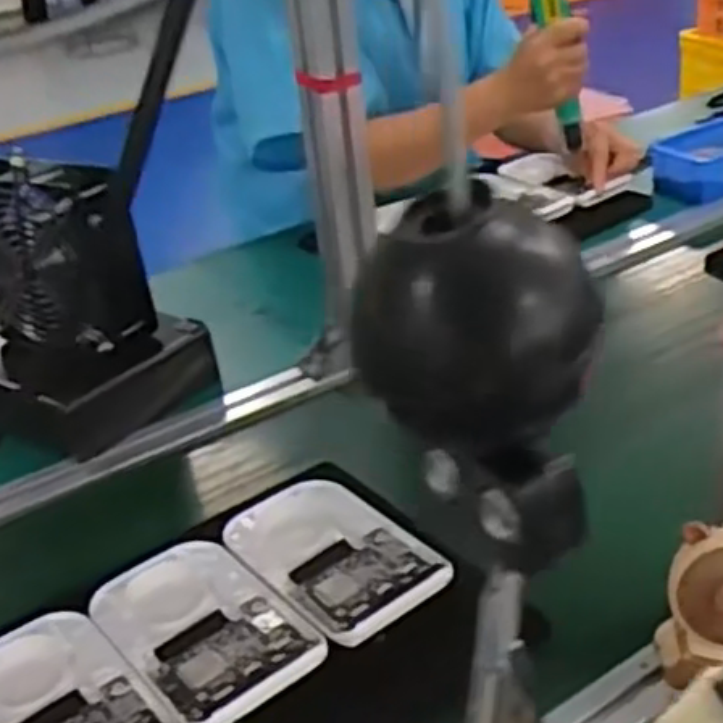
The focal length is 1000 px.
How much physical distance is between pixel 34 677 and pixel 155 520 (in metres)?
0.252

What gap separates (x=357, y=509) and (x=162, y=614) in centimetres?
15.1

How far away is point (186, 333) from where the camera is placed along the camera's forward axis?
907 millimetres

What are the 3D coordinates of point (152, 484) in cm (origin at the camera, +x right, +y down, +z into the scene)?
(-17.5, 10.6, 85.7)

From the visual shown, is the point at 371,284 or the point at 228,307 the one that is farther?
the point at 228,307

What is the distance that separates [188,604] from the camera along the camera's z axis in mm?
649

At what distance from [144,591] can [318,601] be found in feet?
0.381

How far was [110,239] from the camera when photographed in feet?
2.771

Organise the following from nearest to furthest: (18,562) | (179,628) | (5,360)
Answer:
(179,628), (18,562), (5,360)

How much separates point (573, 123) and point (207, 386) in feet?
1.628

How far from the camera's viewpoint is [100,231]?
0.839 metres

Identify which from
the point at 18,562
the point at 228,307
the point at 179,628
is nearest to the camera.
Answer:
the point at 179,628

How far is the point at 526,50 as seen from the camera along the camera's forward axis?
3.442 feet

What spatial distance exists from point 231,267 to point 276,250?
59 mm

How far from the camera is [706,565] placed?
1.720 ft

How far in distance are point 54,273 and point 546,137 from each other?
26.47 inches

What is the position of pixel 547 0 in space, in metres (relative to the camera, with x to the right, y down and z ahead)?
(0.187, -0.357, 1.019)

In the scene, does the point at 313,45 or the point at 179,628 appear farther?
the point at 313,45

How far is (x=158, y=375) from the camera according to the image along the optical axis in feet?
2.932

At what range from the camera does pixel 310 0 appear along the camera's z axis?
2.544ft

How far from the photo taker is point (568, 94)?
3.402 ft

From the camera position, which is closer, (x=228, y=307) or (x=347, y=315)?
(x=347, y=315)

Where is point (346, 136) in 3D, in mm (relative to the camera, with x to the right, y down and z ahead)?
(-11, -180, 833)
